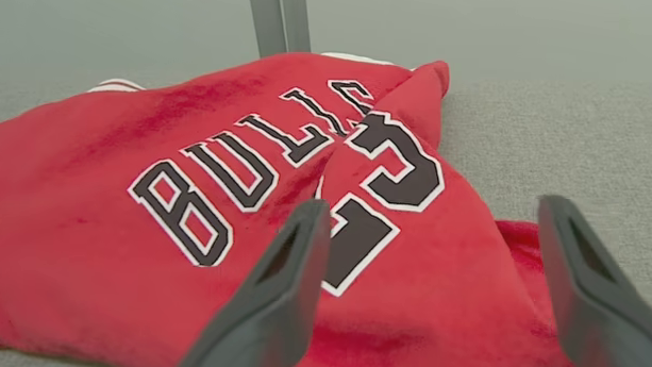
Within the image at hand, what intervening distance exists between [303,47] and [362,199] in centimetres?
55.7

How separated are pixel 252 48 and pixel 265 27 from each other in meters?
0.04

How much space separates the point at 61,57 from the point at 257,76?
608 millimetres

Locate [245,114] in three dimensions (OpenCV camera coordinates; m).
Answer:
(-0.046, -0.040, 0.318)

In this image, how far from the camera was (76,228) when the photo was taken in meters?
0.25

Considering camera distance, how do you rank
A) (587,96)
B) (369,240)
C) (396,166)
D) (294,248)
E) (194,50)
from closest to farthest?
(294,248), (369,240), (396,166), (587,96), (194,50)

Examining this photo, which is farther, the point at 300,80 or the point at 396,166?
the point at 300,80

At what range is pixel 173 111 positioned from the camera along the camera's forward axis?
0.32 metres

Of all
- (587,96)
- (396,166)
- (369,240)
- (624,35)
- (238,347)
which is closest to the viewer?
(238,347)

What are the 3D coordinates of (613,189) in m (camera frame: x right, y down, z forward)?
(0.169, 0.004, 0.286)

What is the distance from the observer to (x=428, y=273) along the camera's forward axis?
0.20m

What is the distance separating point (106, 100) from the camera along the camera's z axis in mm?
320

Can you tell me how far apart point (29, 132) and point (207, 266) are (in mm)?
150

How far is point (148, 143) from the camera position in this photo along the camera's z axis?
1.011 ft

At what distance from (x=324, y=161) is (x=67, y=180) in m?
0.13

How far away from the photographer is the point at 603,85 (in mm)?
427

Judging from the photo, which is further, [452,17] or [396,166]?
[452,17]

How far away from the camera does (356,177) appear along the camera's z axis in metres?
0.24

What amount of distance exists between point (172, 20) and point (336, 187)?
0.62 metres

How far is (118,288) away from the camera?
22.8 cm

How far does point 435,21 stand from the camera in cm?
69.4

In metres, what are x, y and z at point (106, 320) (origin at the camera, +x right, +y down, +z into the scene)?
(-0.084, 0.053, 0.220)

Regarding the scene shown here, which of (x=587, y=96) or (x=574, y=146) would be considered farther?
(x=587, y=96)
